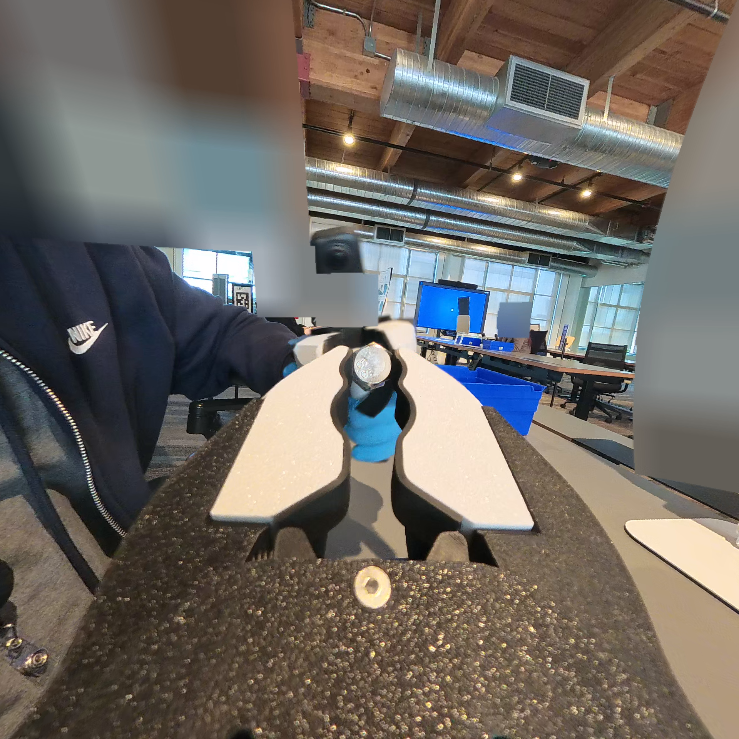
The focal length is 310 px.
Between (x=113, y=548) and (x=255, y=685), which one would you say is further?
(x=113, y=548)

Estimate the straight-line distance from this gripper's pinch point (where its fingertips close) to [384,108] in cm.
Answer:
310.4

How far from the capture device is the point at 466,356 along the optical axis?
12.155 feet

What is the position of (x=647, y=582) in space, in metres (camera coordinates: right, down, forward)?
(0.236, 0.180, 0.263)

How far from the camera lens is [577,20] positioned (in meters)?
2.42

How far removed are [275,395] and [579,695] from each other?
0.09m

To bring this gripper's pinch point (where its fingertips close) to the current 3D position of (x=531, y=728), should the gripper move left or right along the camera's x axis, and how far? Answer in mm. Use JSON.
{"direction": "right", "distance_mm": 19}

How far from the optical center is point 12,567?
18.1 cm

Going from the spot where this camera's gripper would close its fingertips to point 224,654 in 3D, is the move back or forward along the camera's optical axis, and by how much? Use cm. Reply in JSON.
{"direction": "back", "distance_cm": 10.2}

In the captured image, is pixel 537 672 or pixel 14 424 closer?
pixel 537 672

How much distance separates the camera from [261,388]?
1.257 ft

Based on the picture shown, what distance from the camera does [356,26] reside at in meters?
2.62

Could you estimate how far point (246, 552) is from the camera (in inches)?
2.27

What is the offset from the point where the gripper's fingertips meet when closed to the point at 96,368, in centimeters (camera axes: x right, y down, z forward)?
(-23.6, 0.8, 12.2)

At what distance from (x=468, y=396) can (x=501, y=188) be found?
5.80 meters

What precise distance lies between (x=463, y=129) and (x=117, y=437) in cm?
323.8

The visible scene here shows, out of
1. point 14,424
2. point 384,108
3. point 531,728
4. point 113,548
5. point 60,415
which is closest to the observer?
point 531,728

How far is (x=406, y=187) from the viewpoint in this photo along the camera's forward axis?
4.40 meters

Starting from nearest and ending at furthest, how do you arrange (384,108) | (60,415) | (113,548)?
(60,415) → (113,548) → (384,108)

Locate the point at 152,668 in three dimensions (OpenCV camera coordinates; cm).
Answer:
(-2.9, 4.0, 4.1)

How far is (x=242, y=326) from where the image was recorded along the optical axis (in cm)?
40.9

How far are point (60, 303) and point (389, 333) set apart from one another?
268 millimetres

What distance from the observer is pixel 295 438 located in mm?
82

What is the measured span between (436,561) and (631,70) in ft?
14.70

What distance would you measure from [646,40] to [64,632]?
377.8 cm

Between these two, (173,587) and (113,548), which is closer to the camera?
(173,587)

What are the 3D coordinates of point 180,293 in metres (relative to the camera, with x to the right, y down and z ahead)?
(-0.236, -0.095, 0.388)
